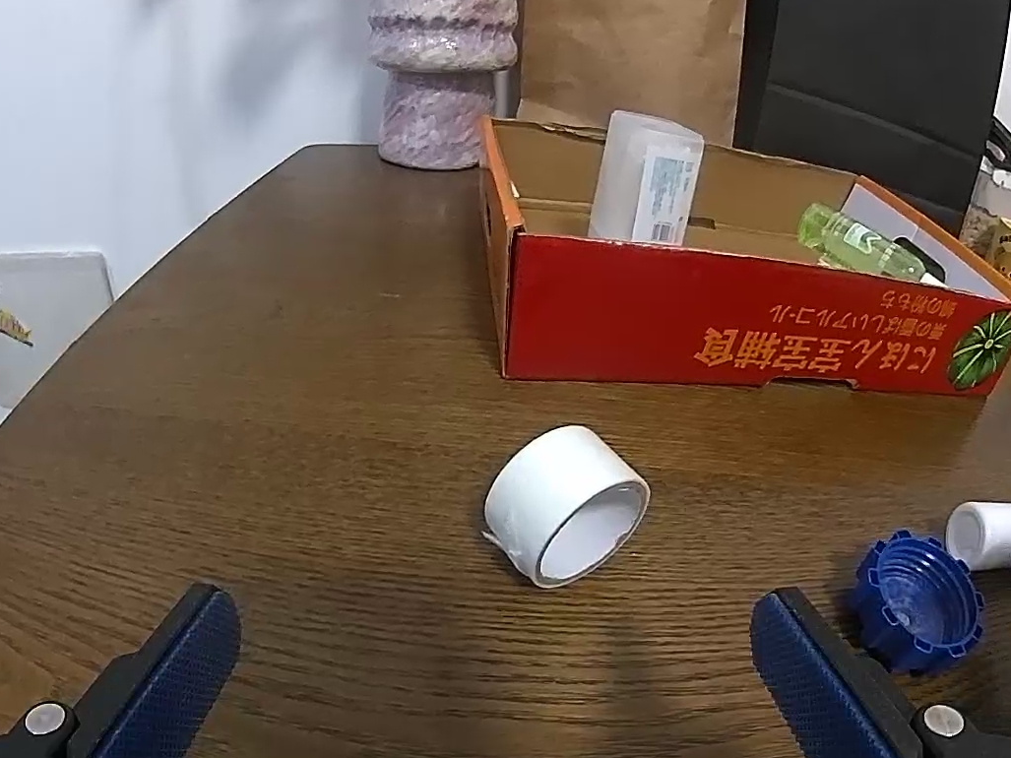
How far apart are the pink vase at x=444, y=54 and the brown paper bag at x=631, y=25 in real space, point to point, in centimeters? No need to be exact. 17 cm
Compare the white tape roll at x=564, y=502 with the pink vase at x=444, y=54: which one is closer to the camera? The white tape roll
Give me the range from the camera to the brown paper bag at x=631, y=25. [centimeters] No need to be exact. 44 cm
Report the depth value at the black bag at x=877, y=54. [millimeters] 381 mm
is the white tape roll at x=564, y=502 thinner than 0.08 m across Yep
